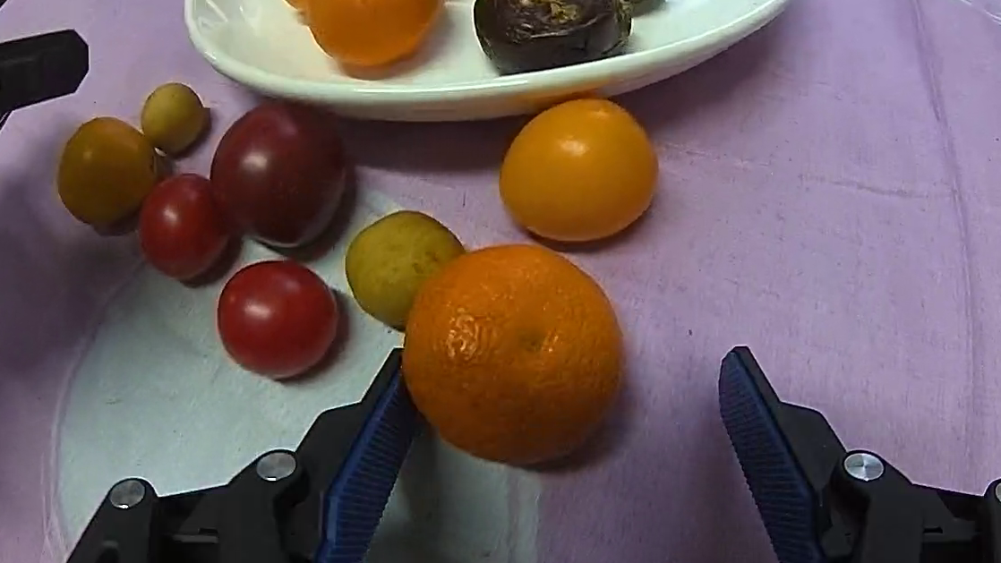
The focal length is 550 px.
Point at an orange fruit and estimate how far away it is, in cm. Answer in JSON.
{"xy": [513, 351], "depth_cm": 9.5}
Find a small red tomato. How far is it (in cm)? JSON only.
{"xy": [279, 319], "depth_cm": 11.0}
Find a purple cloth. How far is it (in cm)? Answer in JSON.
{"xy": [951, 198], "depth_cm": 15.0}
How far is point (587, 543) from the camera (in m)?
0.10
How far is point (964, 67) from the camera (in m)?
0.18
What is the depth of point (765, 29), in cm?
19.4
